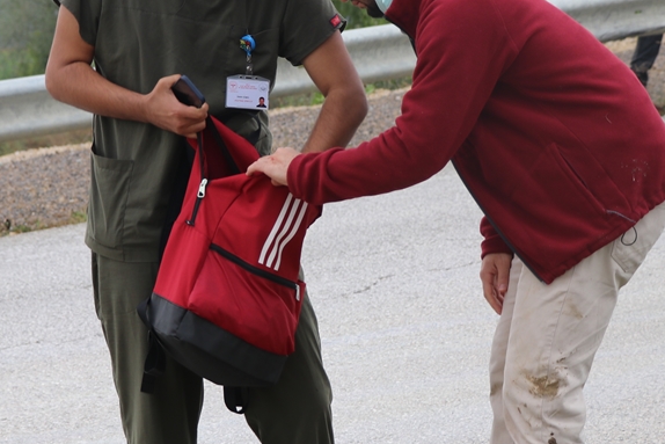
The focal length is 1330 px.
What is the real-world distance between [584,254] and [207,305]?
90cm

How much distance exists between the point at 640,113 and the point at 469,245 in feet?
13.4

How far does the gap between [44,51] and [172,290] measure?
120 feet

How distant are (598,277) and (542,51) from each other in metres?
0.55

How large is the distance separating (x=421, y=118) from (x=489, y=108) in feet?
0.76

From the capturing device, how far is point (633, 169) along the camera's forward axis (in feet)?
10.4

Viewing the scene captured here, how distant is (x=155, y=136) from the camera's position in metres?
3.41

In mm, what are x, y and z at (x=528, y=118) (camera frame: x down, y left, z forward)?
(-242, -461, 3120)

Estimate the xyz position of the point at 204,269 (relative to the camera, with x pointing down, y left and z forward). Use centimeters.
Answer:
(12, 31, 323)

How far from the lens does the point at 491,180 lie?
320 cm

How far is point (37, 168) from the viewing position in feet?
32.5

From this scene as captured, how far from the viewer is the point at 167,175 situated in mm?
3412

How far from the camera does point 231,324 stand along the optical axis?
3217 mm

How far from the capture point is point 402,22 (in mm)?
3171

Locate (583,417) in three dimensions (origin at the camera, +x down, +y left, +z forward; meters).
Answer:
(0.47, -0.60, 3.21)

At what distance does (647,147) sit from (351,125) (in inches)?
30.7

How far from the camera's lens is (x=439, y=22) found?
2.98m

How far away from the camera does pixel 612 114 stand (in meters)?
3.15
